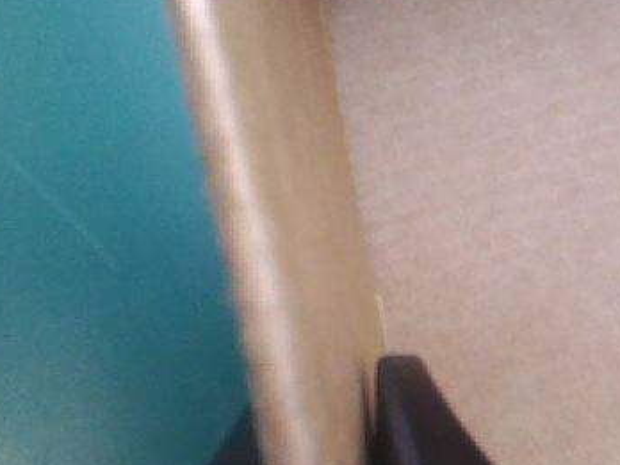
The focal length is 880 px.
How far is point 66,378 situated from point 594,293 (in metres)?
0.17

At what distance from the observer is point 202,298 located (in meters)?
0.26

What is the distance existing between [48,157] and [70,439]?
0.272ft

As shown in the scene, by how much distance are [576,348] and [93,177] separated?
15.9 cm

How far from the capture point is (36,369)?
0.870 feet

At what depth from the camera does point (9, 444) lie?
266 mm

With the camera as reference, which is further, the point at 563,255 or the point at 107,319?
the point at 107,319

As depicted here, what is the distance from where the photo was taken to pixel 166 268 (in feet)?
0.86

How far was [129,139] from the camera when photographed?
0.859 feet

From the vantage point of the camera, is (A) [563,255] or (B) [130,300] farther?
(B) [130,300]

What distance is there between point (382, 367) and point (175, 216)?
158mm

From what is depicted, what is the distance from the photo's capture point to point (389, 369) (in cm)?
11.1

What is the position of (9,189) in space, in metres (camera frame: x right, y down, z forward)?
(-0.089, -0.013, 0.265)

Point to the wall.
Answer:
(266,196)

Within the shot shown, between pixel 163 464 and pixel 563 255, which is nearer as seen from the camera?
pixel 563 255

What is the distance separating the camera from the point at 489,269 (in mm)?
158

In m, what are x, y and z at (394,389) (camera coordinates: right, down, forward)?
(0.010, 0.018, 0.104)

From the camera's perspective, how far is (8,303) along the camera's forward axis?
265mm
